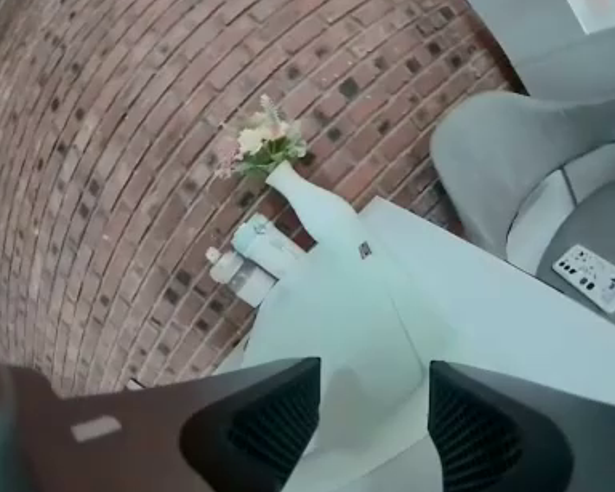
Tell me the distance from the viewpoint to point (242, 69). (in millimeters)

499 mm

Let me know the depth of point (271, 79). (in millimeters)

506 mm

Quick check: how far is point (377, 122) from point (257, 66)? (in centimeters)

31.3 cm

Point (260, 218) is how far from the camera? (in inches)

19.3 in

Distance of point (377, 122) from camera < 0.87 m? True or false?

True

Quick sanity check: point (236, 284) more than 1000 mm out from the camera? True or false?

False

